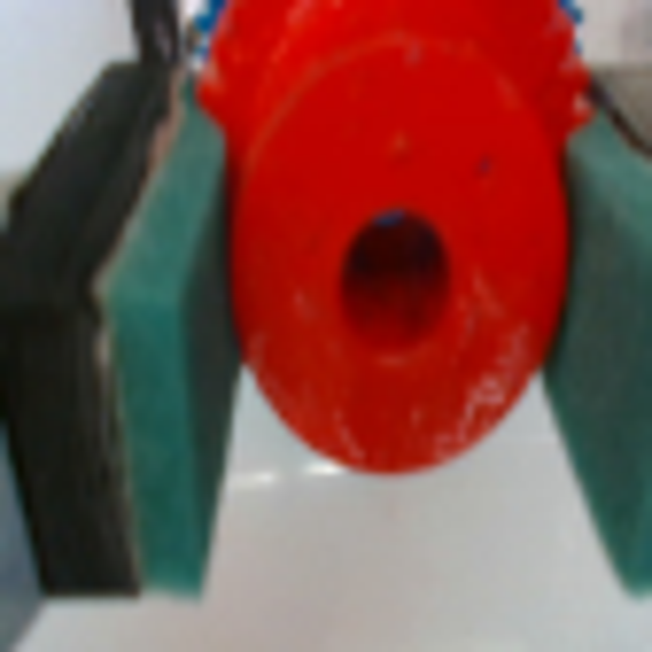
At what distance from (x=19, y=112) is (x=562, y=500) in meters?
0.479

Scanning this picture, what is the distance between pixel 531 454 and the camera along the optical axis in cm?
33.3

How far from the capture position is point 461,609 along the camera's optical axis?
36.7cm

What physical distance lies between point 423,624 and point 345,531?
0.095m

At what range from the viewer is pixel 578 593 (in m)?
0.364

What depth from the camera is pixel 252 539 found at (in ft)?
1.171

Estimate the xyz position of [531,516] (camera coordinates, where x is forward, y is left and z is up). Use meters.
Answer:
(0.346, -0.126, -0.118)

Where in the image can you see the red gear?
(391, 236)

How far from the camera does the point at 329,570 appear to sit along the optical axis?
1.190 feet

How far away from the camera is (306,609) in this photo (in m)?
0.373

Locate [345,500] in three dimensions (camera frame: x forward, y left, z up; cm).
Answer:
(34.8, -1.0, -10.5)

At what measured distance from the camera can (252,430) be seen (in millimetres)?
331

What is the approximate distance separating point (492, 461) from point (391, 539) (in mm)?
80

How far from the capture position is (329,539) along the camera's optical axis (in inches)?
14.04
